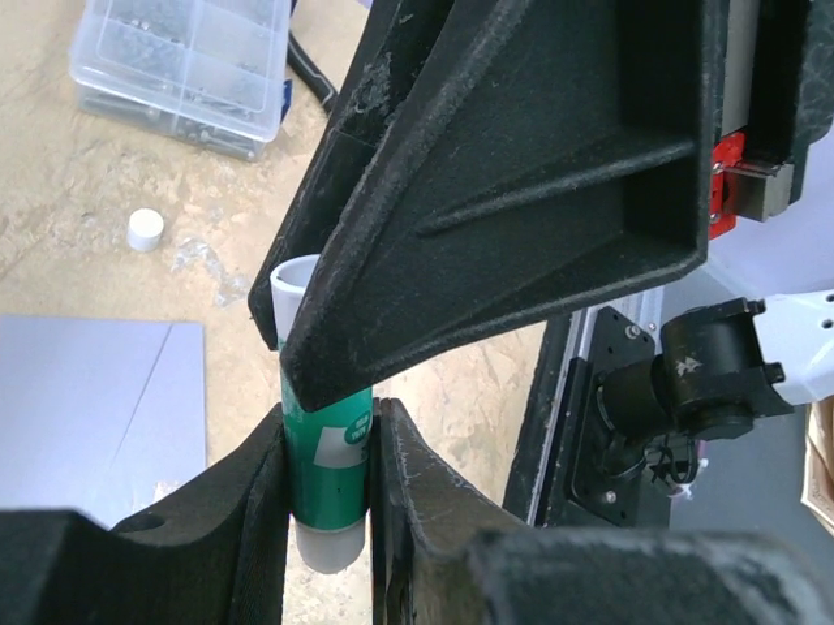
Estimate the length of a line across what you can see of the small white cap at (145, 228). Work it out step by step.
Physical size ≈ 2.6 cm
Edge pixels: (145, 208), (145, 250)
Apparent size = 250 - 208 = 42 px
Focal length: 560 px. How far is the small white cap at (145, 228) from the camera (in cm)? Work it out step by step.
Distance from the camera = focal length * physical size / apparent size = 560 * 2.6 / 42 = 34.7 cm
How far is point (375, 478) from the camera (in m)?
0.12
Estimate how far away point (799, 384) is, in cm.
34.9
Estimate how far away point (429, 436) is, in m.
0.41
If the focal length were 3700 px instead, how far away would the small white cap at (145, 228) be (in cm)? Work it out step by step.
Distance from the camera = focal length * physical size / apparent size = 3700 * 2.6 / 42 = 229.0 cm
